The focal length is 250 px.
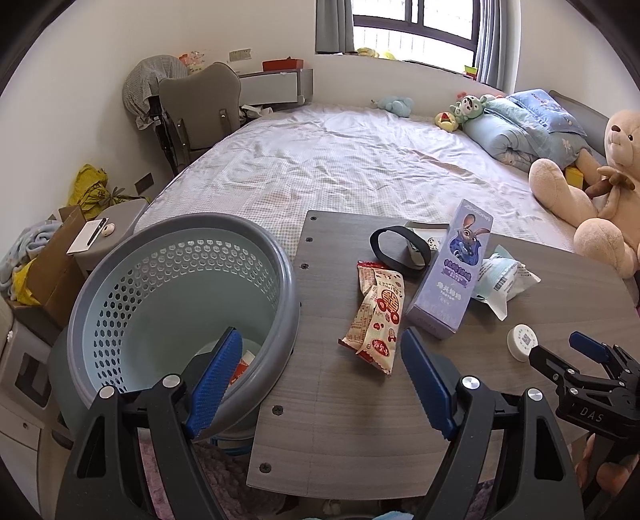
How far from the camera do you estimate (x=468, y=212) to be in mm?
224

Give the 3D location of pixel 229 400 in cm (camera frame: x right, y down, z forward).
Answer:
(-6.1, 8.4, 13.8)

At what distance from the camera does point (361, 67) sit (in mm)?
1195

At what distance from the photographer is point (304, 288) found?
23.8 centimetres

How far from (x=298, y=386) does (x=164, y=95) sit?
56.75 inches

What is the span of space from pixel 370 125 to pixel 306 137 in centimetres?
38.9

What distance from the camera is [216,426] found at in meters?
0.130

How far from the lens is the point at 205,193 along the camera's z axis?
552 mm

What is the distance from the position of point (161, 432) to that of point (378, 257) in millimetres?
240

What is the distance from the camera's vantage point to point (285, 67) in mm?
1086

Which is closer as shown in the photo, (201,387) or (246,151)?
(201,387)

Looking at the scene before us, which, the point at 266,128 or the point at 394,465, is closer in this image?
the point at 394,465

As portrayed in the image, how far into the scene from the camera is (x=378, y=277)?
0.221 m

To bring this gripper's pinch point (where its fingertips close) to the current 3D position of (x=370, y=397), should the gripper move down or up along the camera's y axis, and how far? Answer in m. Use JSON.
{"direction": "down", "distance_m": 0.059}

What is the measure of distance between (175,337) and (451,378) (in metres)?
0.407

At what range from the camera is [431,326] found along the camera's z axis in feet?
0.612

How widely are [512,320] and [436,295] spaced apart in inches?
4.82

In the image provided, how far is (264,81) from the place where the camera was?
1004 mm

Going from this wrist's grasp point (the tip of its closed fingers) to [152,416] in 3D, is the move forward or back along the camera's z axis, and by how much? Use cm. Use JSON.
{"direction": "back", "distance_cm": 7.9}

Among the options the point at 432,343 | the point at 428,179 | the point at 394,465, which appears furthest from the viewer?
the point at 428,179

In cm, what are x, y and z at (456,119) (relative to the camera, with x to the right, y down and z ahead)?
(82.9, -94.1, 112.4)

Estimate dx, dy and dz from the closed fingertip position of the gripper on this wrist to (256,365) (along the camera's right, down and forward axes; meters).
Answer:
(-0.044, 0.028, 0.026)

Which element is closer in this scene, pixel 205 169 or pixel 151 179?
pixel 205 169

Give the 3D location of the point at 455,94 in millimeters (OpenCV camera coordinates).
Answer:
(925, -1238, 1178)

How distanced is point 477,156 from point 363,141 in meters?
0.569

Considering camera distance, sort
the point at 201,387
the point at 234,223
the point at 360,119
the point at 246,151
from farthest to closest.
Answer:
the point at 360,119 > the point at 246,151 > the point at 234,223 > the point at 201,387

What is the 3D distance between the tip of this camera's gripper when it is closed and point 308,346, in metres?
0.072
